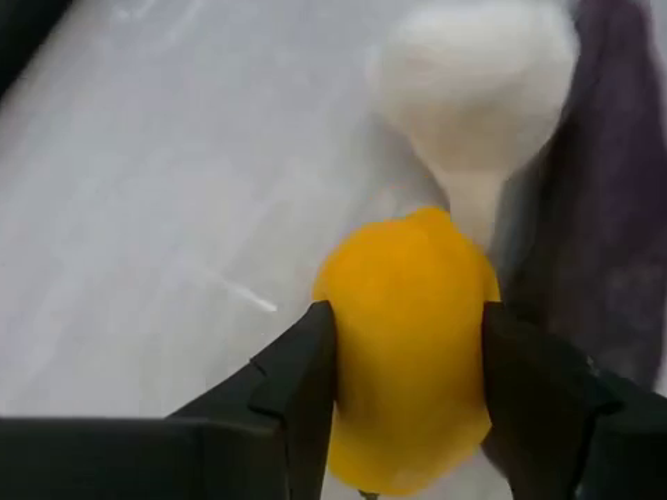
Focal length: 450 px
The distance between the lens and point (x=27, y=27) is 15.8 cm.
In camera coordinates, point (x=103, y=268) has a depth of 15.0 cm.
Judging by eye, point (x=2, y=85) is 15.9 cm from the camera.
Ranking point (x=545, y=111) and point (x=268, y=327) by depth, the farther comes out as point (x=268, y=327).
From the lens, point (x=24, y=38) is about 15.9 cm away.
Measured from the camera, point (x=462, y=81) is 10.3 cm away.
The vector from point (x=24, y=38) to point (x=103, y=268) has a length of 8.4 cm.
Point (x=27, y=27) lies at a distance from point (x=2, y=85) of about 2.1 cm.
